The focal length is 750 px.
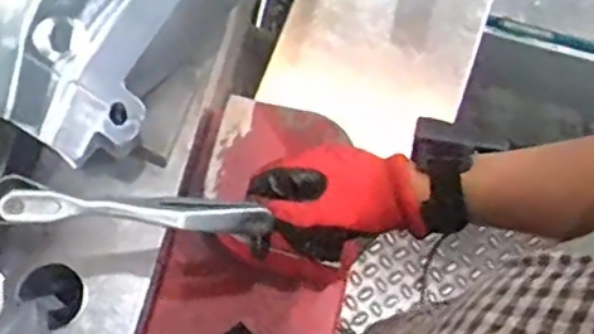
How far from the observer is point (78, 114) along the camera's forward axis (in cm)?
53.0

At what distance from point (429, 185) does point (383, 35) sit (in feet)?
1.488

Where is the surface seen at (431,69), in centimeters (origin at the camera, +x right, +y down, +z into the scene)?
(16.7, -12.1, 94.9)

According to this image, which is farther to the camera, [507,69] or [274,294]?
[507,69]

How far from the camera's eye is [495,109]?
5.107 feet

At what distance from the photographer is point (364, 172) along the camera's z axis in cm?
51.5

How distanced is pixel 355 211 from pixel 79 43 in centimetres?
22.7

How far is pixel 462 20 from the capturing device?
95.4 centimetres

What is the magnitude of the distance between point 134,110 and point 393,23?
48.2cm

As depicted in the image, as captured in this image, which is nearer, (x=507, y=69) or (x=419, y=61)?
(x=419, y=61)

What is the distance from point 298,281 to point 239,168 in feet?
0.402

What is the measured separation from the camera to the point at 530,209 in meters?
0.495

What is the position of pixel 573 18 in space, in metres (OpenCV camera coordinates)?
(0.419, -0.226, 1.162)

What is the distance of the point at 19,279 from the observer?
555 millimetres

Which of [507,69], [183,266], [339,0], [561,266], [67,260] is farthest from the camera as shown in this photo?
[507,69]

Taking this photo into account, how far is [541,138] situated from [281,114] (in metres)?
1.122

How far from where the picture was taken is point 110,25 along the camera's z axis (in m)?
0.520

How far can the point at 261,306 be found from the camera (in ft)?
2.081

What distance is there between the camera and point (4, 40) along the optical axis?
528 millimetres

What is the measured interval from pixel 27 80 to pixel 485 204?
332 mm

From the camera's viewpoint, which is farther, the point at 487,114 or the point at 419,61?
the point at 487,114

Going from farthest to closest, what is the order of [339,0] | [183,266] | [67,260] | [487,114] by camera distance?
1. [487,114]
2. [339,0]
3. [183,266]
4. [67,260]

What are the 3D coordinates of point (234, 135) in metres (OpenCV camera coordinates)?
(-0.051, -0.025, 0.603)
